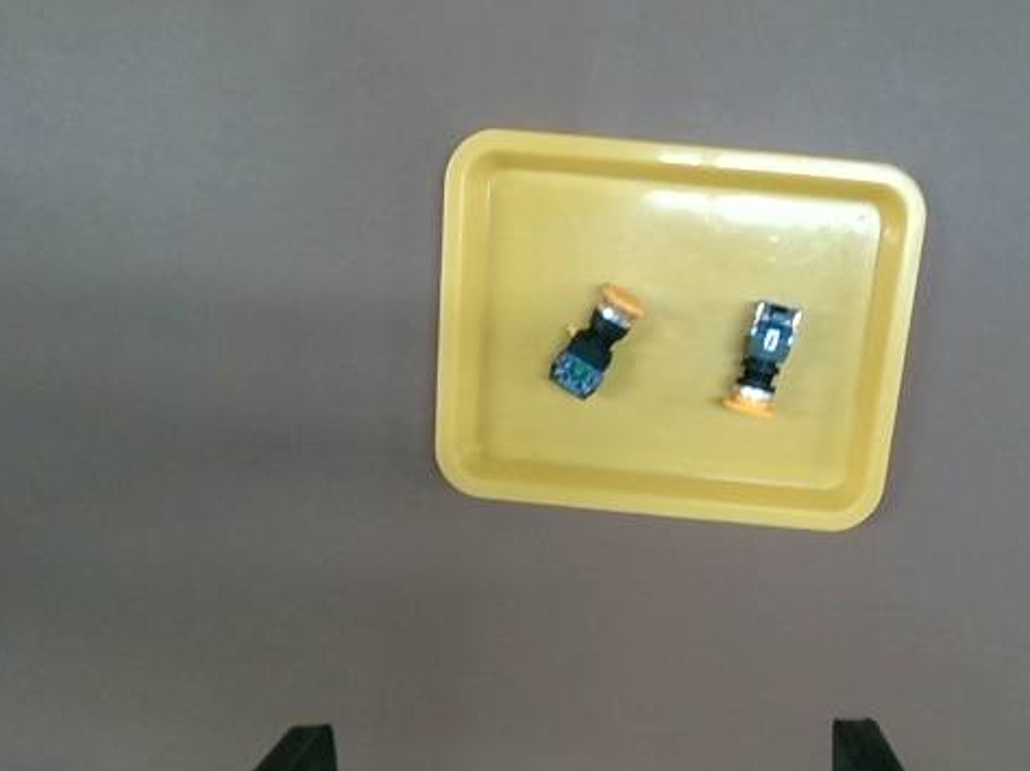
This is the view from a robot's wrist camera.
From this photo, how wide is the yellow tray?
A. 47 millimeters
B. 90 millimeters
C. 173 millimeters
D. 331 millimeters
D.
